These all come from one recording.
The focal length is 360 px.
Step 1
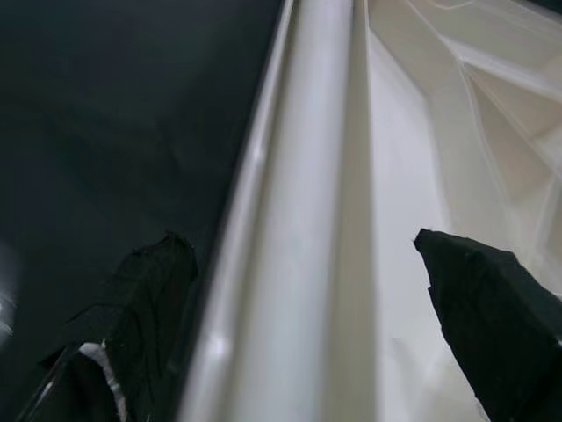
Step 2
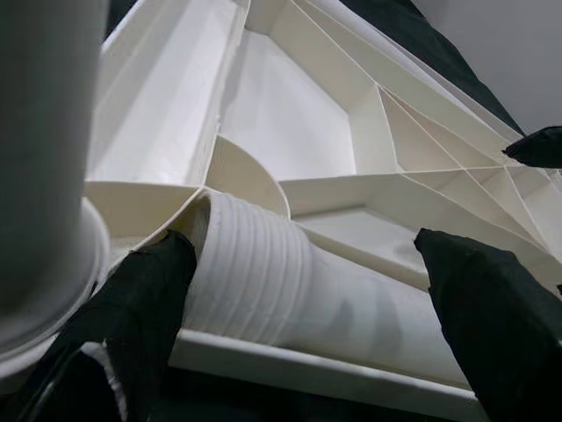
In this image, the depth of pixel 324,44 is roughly twenty-nine centimetres.
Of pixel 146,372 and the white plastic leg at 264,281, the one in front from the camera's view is pixel 146,372.
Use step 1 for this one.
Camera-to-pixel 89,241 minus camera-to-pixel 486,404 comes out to seven centimetres.
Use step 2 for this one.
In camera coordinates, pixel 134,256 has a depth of seven centimetres.
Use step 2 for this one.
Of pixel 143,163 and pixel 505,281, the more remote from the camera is pixel 143,163.
